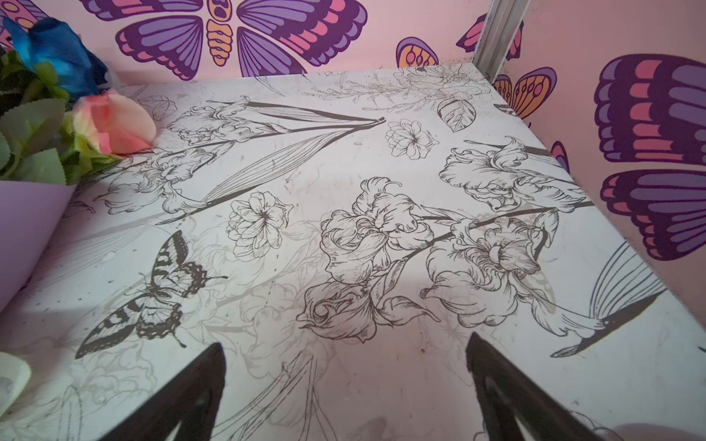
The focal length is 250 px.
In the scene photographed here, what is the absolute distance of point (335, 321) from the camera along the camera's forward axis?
16.5cm

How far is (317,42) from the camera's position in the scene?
368 mm

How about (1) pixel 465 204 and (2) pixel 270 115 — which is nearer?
(1) pixel 465 204

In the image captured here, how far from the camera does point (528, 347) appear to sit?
0.507 ft

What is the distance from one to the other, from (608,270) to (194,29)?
0.51m

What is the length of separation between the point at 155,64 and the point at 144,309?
1.175ft

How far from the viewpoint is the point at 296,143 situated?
0.27 meters

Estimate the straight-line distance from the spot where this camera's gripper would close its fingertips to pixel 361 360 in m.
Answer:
0.07

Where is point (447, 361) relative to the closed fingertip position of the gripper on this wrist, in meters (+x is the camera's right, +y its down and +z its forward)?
(0.062, 0.033, 0.057)

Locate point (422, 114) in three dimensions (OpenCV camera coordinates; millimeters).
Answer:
(92, -113, 299)

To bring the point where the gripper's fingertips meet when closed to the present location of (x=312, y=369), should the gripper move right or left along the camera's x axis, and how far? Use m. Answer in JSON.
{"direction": "left", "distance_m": 0.019}

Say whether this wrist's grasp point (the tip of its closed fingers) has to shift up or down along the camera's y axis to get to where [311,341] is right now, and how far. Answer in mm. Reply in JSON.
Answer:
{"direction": "down", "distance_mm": 25}

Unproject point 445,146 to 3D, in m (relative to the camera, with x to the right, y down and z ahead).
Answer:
(0.106, -0.069, 0.266)

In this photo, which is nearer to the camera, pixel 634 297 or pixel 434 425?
pixel 434 425

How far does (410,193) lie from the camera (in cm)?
22.9

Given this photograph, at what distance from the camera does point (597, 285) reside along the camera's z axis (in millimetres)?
177

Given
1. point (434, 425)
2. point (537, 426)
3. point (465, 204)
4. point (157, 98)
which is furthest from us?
point (157, 98)

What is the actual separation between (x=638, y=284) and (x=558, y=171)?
0.353ft

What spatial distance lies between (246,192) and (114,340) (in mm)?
131

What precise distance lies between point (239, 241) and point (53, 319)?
12.4cm

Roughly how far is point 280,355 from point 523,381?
128 millimetres

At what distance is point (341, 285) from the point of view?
0.18m

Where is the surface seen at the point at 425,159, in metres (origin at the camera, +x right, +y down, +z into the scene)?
(0.081, -0.053, 0.254)

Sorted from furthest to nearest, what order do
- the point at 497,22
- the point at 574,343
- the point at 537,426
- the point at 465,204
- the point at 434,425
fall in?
the point at 497,22, the point at 465,204, the point at 574,343, the point at 434,425, the point at 537,426

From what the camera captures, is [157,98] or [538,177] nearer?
[538,177]

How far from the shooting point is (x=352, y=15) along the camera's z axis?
13.76 inches

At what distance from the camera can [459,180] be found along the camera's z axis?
23.6cm
